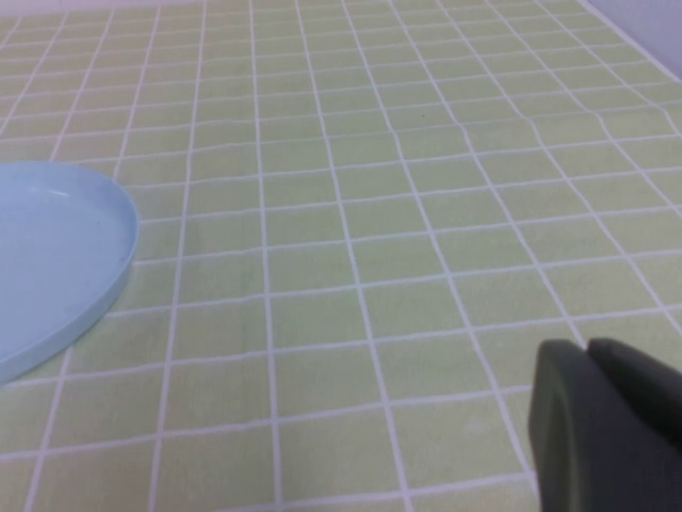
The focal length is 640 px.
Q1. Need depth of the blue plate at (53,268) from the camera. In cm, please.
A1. Estimated at 36.2 centimetres.

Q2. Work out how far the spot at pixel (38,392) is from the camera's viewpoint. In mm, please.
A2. Somewhere near 298 millimetres.

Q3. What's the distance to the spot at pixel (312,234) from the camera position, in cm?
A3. About 38.3 centimetres.

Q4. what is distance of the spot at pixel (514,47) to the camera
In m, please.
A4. The spot at pixel (514,47) sits about 0.582 metres away.

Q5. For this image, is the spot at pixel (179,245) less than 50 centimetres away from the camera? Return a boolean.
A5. True

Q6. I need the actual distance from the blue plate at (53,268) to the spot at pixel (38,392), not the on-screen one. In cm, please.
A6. Around 8.8 centimetres.

